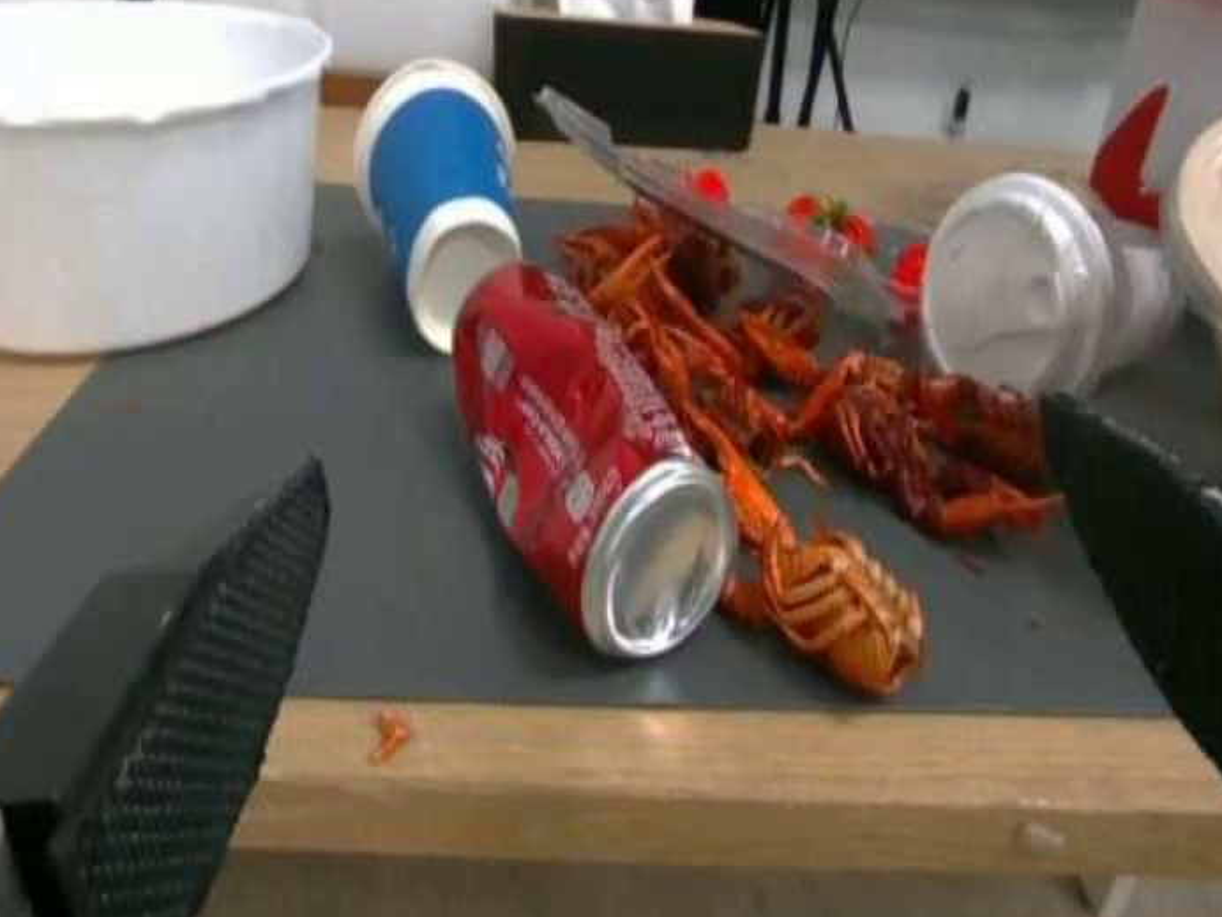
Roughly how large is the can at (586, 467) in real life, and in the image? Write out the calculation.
True size: about 13.8 cm
Edges: (469, 296), (696, 627)
Size in the image = sqrt((696 - 469)^2 + (627 - 296)^2) = 401 px
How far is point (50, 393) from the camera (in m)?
0.372
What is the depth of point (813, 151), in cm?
80.3
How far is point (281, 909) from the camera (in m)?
1.087
